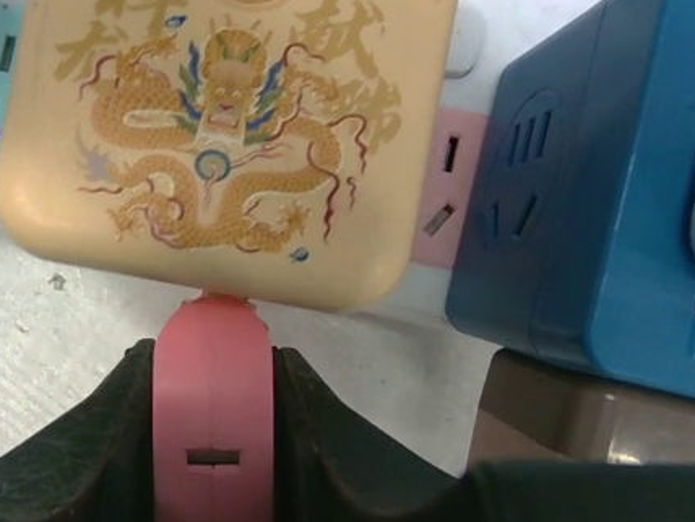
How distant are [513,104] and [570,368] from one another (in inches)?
2.18

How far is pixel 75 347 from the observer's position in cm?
16.8

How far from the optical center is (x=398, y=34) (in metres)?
0.093

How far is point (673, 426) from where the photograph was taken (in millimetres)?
110

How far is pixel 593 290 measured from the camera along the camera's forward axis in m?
0.098

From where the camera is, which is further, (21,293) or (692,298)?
(21,293)

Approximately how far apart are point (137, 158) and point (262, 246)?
0.064 feet

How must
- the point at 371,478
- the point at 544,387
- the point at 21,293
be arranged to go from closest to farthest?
the point at 371,478, the point at 544,387, the point at 21,293

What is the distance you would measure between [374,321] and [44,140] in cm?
11.1

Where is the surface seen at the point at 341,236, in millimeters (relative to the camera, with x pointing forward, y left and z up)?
(93, 1, 3)

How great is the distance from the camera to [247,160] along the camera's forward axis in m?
0.090

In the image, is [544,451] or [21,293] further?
[21,293]

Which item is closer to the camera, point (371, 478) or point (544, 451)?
point (371, 478)

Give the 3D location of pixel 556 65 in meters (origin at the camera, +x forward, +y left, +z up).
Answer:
(0.127, -0.035, 0.033)

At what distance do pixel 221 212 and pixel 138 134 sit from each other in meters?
0.015

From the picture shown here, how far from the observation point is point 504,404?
0.130 meters

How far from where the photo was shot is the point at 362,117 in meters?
0.092

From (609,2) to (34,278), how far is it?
135 millimetres

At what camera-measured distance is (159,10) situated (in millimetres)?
87

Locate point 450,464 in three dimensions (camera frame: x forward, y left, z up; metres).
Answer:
(0.186, -0.026, -0.052)

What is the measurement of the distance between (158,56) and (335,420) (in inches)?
2.12

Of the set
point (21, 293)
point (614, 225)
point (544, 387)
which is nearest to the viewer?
point (614, 225)

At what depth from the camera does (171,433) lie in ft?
0.305
